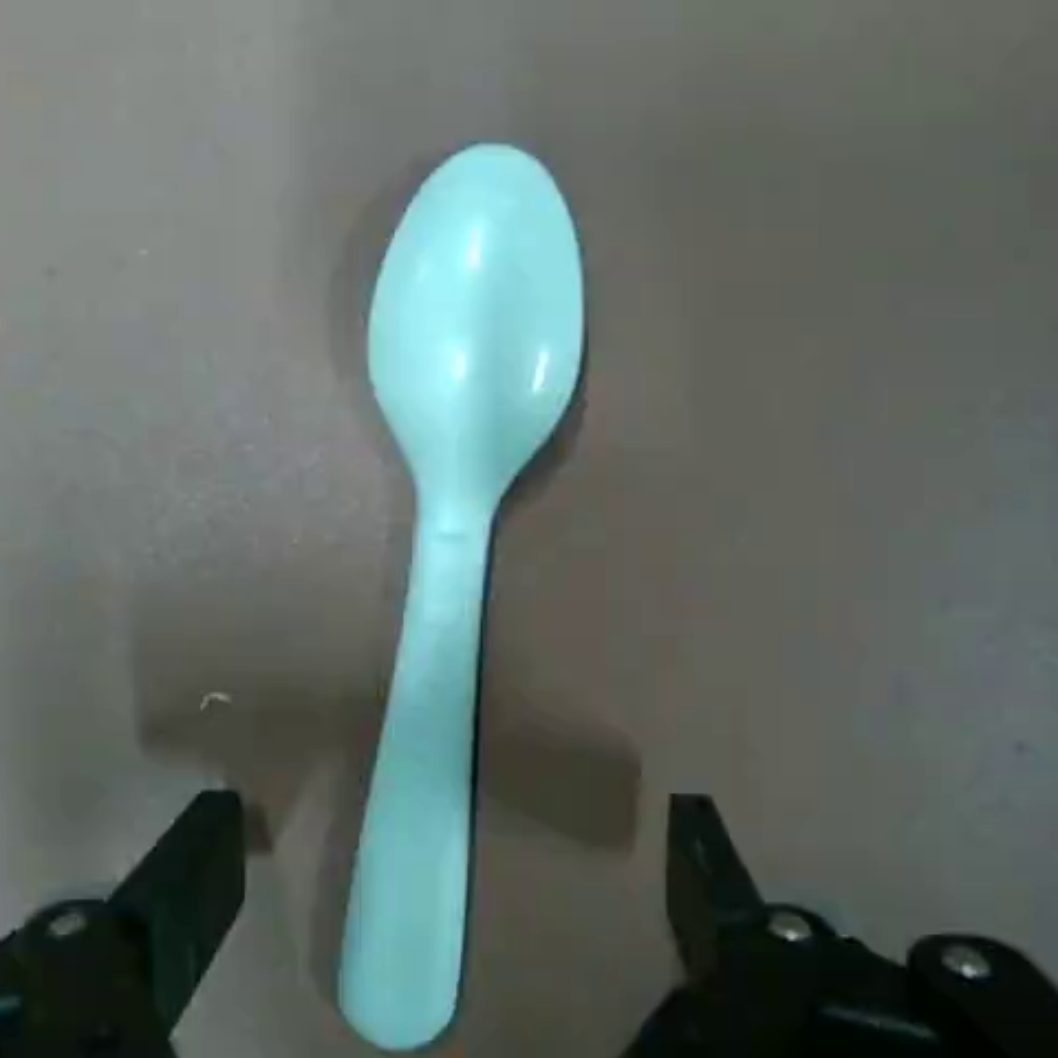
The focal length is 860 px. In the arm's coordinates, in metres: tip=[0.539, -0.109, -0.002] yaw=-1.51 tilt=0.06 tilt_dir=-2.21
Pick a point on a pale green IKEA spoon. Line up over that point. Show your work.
Pale green IKEA spoon: at (479, 298)
Going straight down, the gripper lands at: (458, 818)
Error right in the image ≈ 0.005 m
Error up in the image ≈ 0.091 m
Image right, in the arm's axes = (cos(yaw), sin(yaw)) = (cos(-1.51), sin(-1.51)) = (0.061, -0.998)
Image up, in the arm's axes = (-sin(yaw), cos(yaw)) = (0.998, 0.061)
Move = error right × image right + error up × image up = 0.005 × (0.061, -0.998) + 0.091 × (0.998, 0.061) = (0.091, 0.001) m
Goal = tip + move = (0.539, -0.109) + (0.091, 0.001) = (0.630, -0.108) m
Distance to move = √(0.091² + 0.001²) = 0.091 m
Lined up before moving (within 0.02 m)? 0.091 ≥ 0.02, so no
